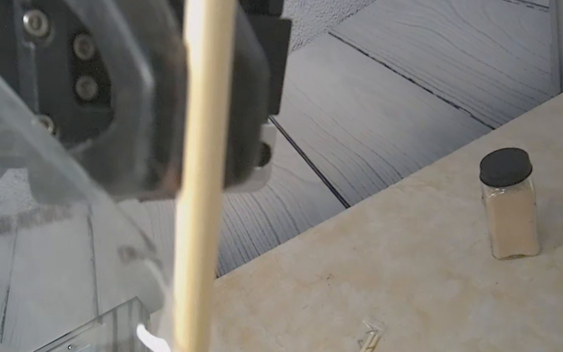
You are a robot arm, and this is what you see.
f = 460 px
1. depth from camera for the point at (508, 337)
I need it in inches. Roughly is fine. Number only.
19
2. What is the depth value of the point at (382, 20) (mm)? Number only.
667
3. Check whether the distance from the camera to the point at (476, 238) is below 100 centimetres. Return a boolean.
true
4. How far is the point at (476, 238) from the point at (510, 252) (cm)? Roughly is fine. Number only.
5
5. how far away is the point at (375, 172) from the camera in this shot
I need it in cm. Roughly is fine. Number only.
75
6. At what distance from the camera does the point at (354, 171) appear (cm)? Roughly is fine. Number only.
74
